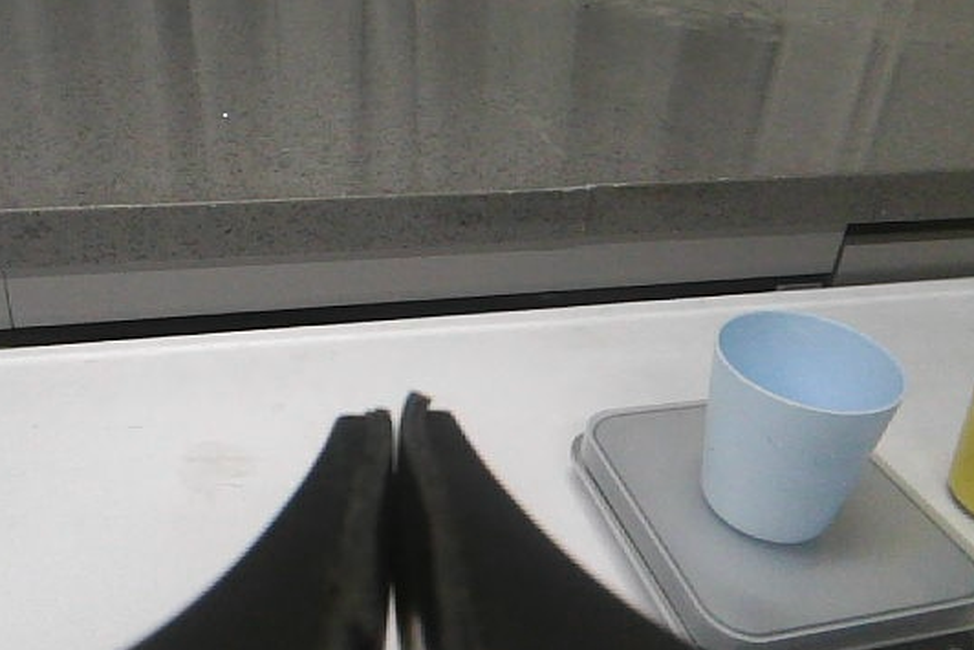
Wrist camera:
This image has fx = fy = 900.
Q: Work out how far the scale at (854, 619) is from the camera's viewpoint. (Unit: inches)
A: 14.4 in
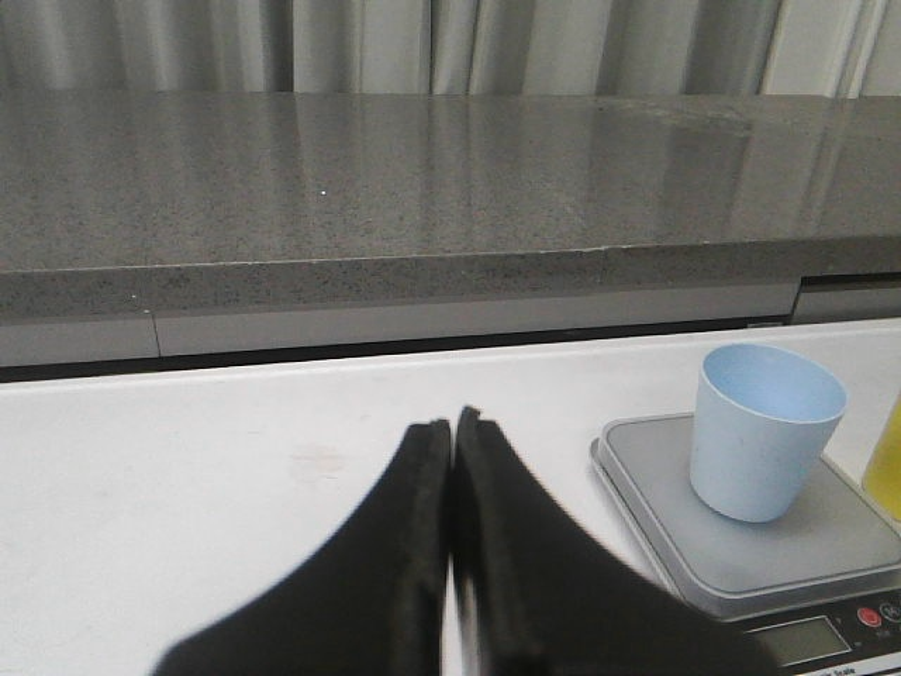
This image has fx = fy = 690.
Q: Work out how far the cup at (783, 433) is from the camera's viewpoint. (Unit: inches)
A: 14.0 in
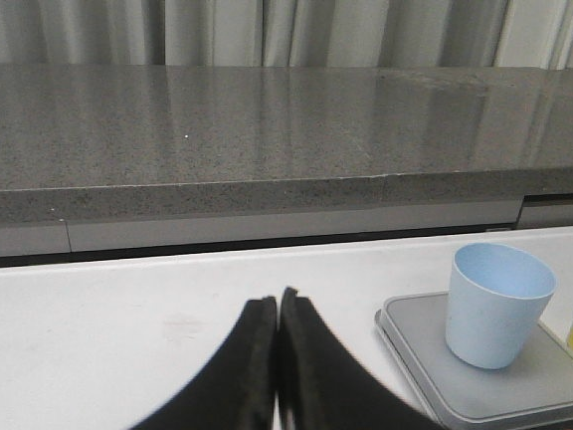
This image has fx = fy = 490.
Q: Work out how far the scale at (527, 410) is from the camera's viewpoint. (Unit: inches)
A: 14.4 in
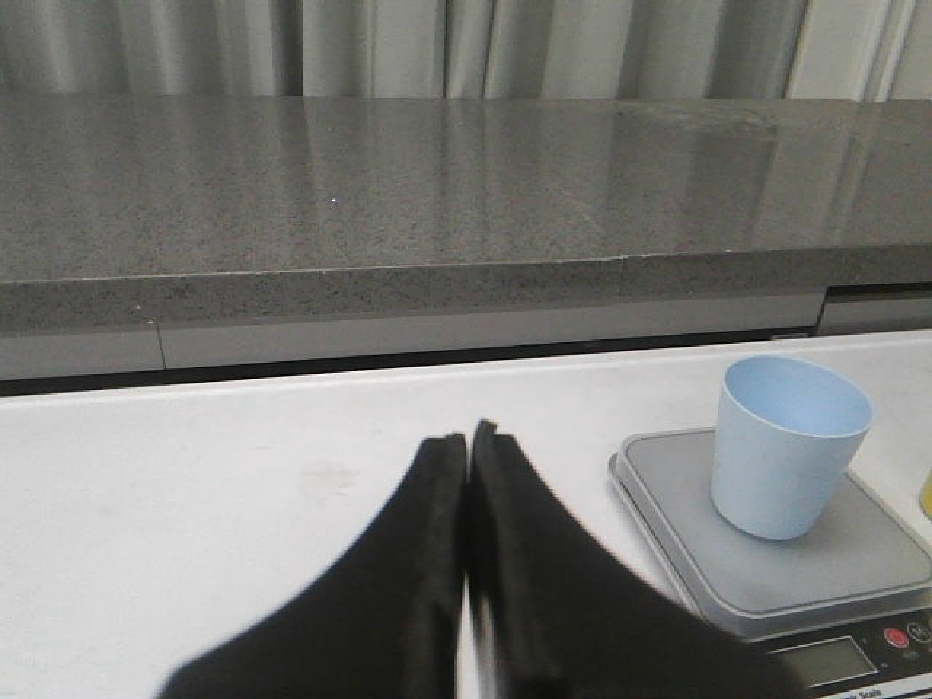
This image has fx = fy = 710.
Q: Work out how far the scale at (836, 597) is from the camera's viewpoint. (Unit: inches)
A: 14.5 in
